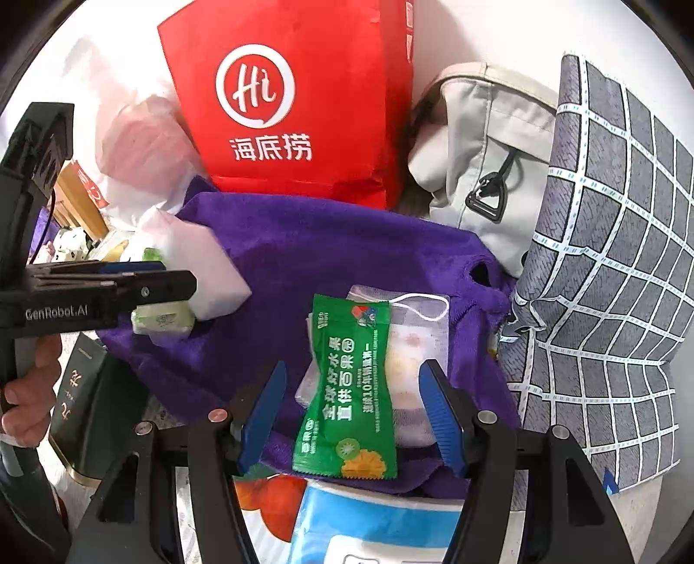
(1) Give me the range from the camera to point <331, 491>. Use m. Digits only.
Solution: 0.09
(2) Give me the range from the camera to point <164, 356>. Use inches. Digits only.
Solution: 7
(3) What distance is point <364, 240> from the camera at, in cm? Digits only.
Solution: 24
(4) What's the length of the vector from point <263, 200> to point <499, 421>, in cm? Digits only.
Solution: 27
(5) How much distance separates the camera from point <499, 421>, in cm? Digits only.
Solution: 7
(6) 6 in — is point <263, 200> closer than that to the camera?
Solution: no
